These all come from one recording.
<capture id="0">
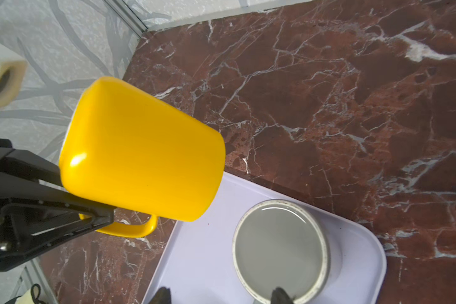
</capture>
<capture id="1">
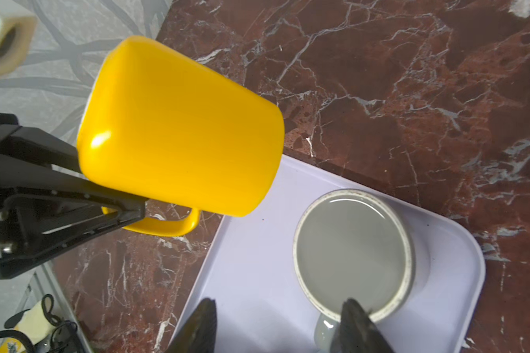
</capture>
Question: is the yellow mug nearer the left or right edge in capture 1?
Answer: left

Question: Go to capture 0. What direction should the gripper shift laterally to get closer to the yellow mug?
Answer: left

